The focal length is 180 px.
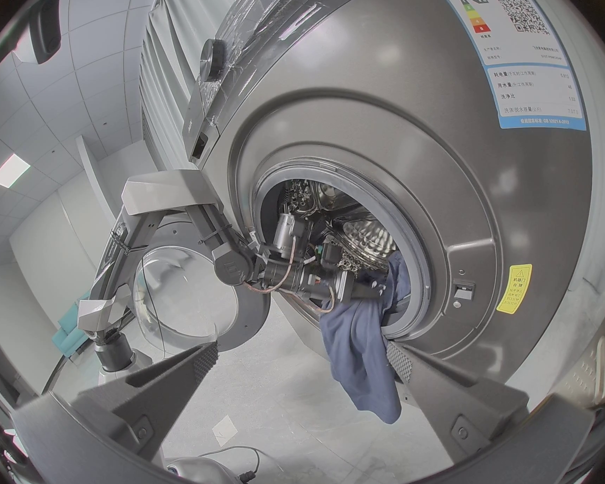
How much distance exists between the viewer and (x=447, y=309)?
0.162m

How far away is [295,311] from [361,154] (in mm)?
435

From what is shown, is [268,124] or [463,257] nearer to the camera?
[463,257]

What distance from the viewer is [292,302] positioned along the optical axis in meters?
0.470

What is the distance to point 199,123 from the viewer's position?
0.266 metres

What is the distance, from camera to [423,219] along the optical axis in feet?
0.464

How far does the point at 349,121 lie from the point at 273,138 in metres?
0.104

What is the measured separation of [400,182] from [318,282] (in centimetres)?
17.7

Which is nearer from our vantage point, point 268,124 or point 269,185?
point 268,124

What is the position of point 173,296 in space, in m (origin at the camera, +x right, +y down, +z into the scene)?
(-0.349, 0.143, 0.414)

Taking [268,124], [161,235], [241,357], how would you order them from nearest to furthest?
[268,124] → [161,235] → [241,357]

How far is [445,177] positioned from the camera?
109 mm

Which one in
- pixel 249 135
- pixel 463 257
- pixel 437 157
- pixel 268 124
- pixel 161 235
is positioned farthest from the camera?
pixel 161 235

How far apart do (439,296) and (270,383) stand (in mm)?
678

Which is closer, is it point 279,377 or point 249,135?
point 249,135

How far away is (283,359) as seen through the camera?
0.657m

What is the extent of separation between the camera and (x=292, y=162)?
20.5 centimetres

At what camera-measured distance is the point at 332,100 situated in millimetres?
131

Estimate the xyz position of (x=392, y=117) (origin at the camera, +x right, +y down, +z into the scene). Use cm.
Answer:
(6.5, -9.1, 11.0)

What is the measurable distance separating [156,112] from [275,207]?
2.235 m

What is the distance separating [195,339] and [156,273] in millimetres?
243

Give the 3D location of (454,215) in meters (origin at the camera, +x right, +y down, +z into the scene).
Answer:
(0.120, -0.022, 0.119)

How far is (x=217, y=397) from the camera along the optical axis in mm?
558
